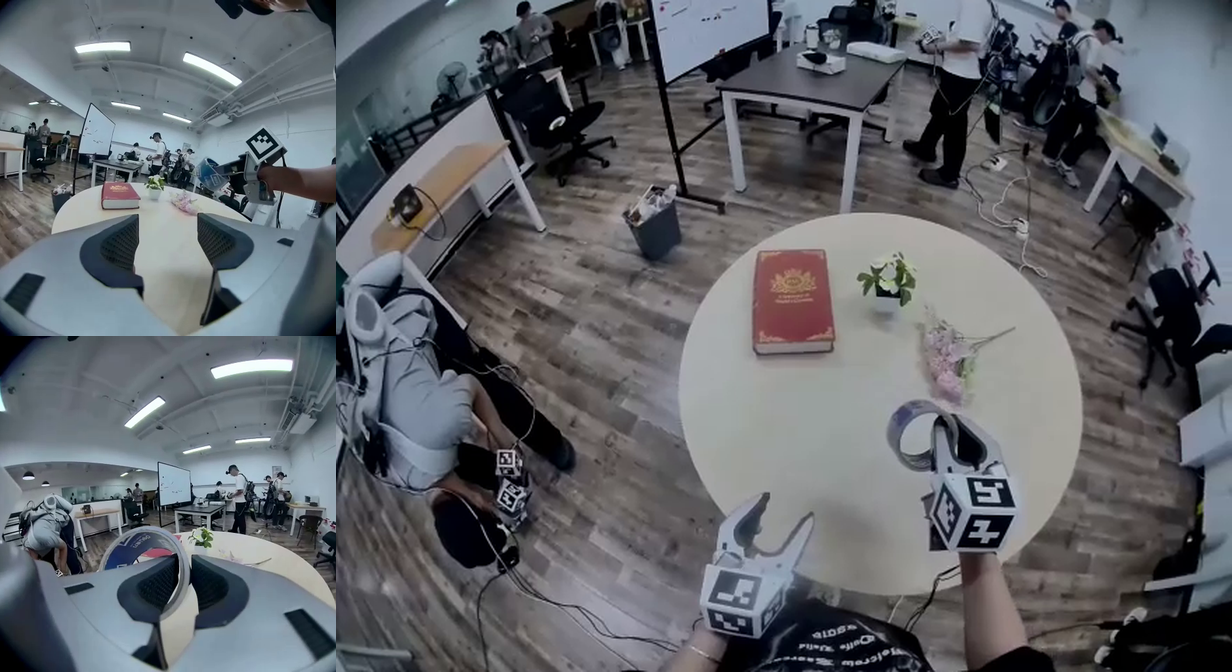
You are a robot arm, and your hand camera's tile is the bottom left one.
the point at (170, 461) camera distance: 5.1 metres
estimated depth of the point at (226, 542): 0.6 metres
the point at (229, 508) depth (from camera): 4.1 metres
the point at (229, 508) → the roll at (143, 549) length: 4.9 metres
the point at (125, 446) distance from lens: 3.4 metres
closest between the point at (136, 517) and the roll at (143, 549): the roll at (143, 549)
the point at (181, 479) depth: 2.5 metres
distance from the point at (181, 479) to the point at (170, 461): 3.1 metres
